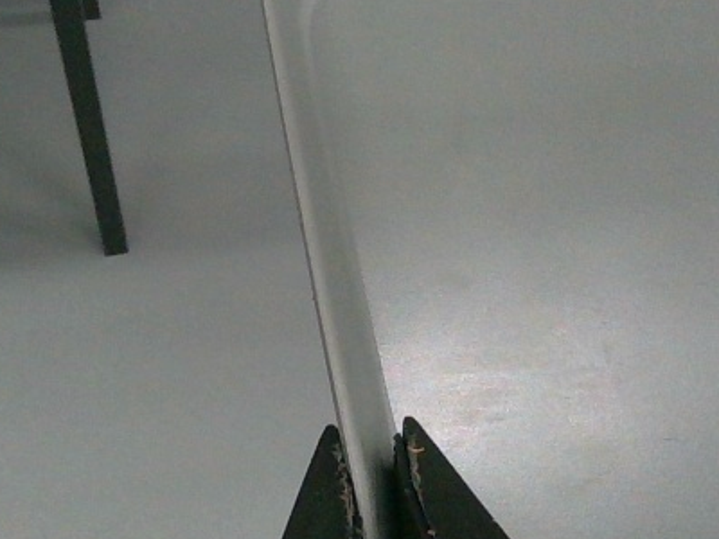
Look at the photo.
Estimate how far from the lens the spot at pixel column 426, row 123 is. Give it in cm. It's roughly 13.7 centimeters from the lens.
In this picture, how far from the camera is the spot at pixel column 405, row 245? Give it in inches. The spot at pixel column 405, row 245 sits about 4.8 inches away.
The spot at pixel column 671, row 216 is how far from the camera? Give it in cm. Depth: 13.0 centimeters.
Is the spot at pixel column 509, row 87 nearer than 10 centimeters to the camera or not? No.
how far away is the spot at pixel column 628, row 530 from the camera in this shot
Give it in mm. I'd say 112 millimeters.
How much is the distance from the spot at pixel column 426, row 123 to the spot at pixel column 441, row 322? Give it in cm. Roughly 4.2 centimeters.
